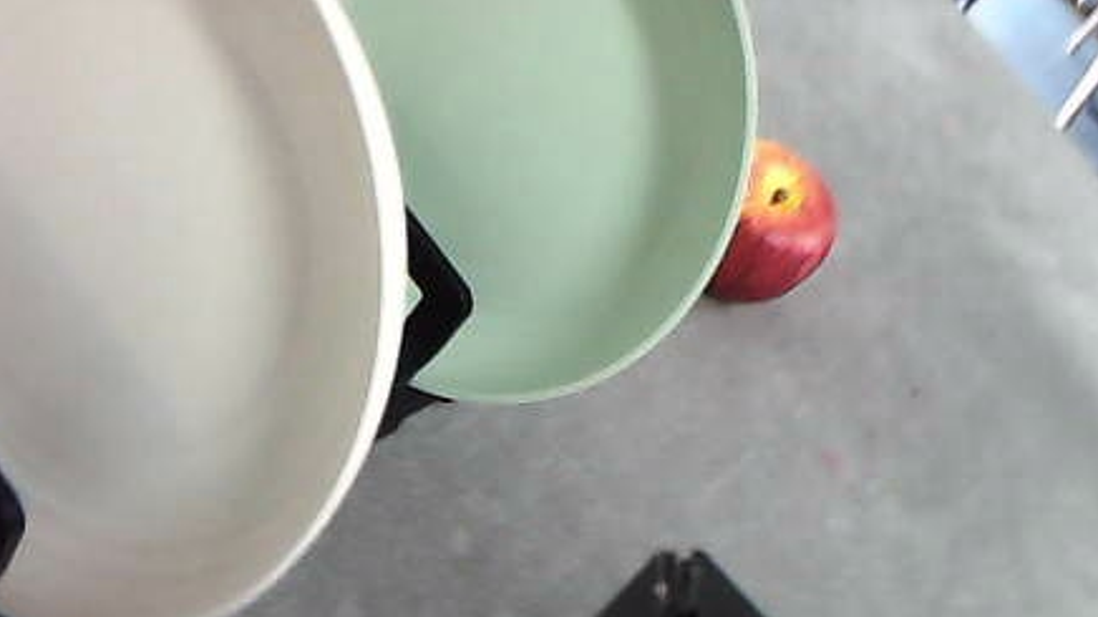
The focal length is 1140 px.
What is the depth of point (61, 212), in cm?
31.0
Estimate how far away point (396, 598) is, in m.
0.40
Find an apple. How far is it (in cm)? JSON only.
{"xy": [786, 230], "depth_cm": 52.4}
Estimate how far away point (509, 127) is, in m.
0.40
